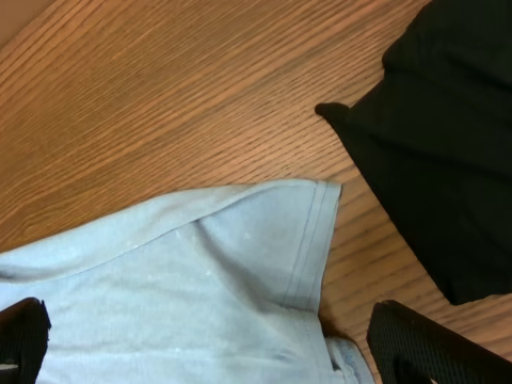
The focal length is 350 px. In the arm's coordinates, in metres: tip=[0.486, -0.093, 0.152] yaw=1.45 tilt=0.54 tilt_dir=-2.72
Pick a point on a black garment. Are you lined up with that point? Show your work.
Black garment: at (444, 133)
Spot straight below the gripper: (274, 245)
Offset right in the image ≈ 0.103 m
Offset up in the image ≈ 0.072 m
Image right, in the arm's axes = (cos(yaw), sin(yaw)) = (cos(1.45), sin(1.45)) = (0.121, 0.993)
Image up, in the arm's axes = (-sin(yaw), cos(yaw)) = (-0.993, 0.121)
Move = offset right × image right + offset up × image up = 0.103 × (0.121, 0.993) + 0.072 × (-0.993, 0.121) = (-0.059, 0.111) m
New position = tip + move = (0.486, -0.093) + (-0.059, 0.111) = (0.427, 0.018) m
Length of the move = √((-0.059)² + 0.111²) = 0.126 m
Lined up (within 0.02 m)? 0.126 ≥ 0.02, so no
